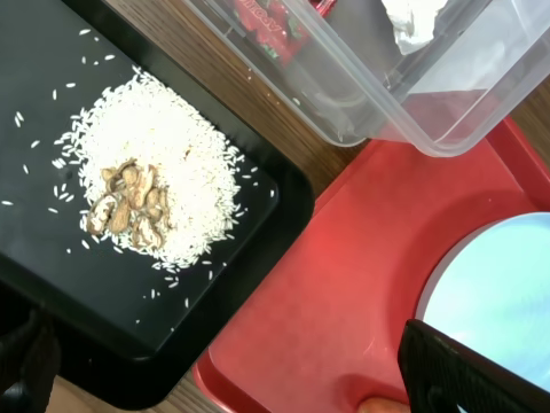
**If you stood in front of the camera facing into its lens, which hand would be on the side of the white tissue: left or right?**
Left

**From the point of view of a person staring straight into this camera, is the white tissue toward their left or right?**
Left

